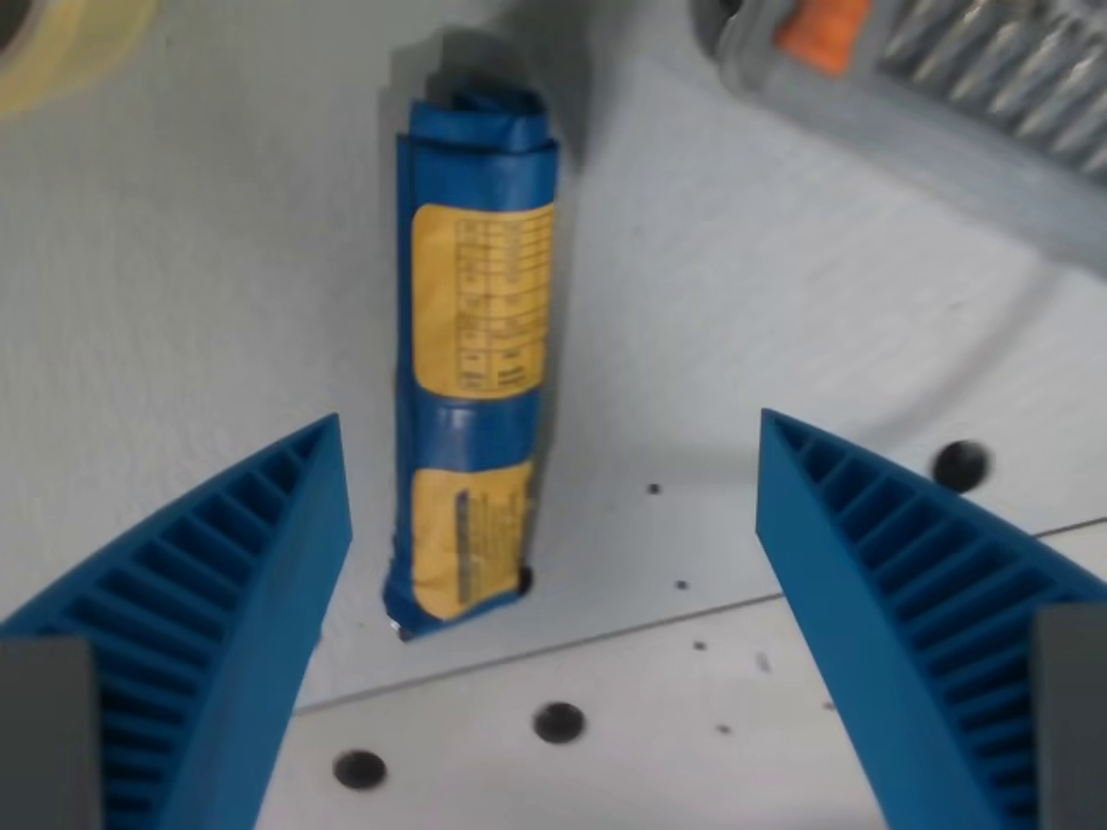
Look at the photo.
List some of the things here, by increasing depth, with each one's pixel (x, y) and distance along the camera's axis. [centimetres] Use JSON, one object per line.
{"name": "yellow tape roll", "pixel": [47, 47], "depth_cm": 20.7}
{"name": "blue yellow rolled packet", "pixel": [478, 173], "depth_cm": 23.8}
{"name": "gray plastic case", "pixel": [967, 159], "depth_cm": 25.7}

